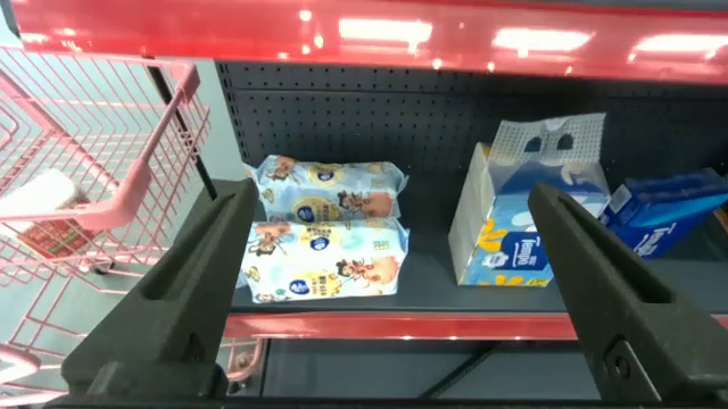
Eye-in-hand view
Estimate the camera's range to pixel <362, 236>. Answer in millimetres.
487 millimetres
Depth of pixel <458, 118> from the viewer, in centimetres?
62.9 centimetres
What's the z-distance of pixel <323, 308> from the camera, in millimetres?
530 millimetres
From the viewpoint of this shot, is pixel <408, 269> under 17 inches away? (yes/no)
no
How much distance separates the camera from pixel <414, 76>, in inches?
22.6 inches
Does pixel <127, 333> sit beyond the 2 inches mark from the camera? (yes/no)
yes
